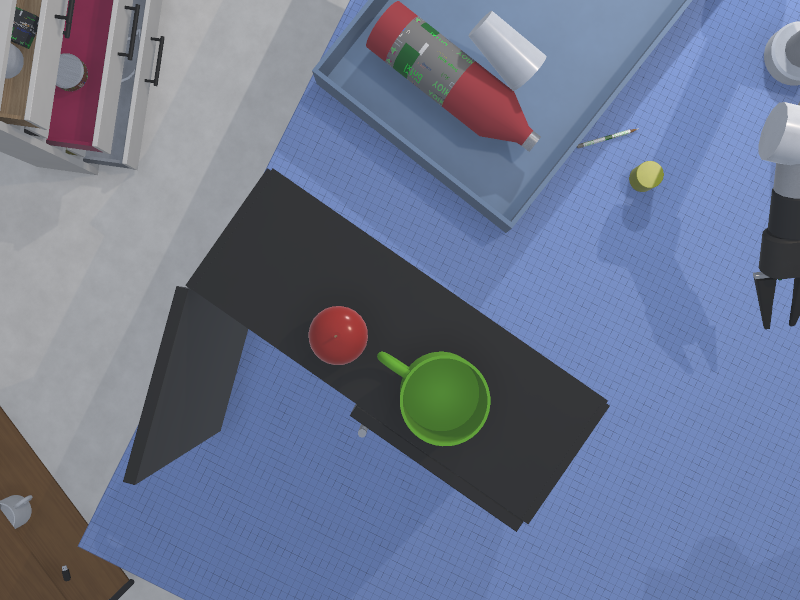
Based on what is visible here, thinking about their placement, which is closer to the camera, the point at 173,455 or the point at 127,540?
the point at 173,455

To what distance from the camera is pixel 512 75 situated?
4.141ft

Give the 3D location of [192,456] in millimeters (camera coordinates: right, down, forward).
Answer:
(-342, 258, 1352)

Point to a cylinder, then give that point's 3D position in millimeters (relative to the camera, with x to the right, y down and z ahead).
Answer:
(646,176), at (395, -198, 1317)

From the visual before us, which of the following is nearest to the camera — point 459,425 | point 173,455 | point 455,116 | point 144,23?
point 459,425

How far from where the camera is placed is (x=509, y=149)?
4.458ft

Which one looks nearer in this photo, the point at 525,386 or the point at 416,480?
the point at 525,386

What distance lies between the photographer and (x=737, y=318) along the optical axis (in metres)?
1.356

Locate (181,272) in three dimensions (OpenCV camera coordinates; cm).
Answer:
(-59.6, -7.5, 224.1)

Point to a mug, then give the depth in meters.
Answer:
(441, 397), 0.911 meters

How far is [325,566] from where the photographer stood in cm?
134.8

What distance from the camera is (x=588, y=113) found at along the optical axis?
1360 mm

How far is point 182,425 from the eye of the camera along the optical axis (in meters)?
1.067

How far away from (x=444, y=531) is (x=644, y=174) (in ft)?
2.179

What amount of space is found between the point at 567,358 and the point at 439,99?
46.9 cm

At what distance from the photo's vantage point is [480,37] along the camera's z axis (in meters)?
1.246

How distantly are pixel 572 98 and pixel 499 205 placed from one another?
0.215m

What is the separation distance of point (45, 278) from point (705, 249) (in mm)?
1717

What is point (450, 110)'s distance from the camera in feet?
4.294
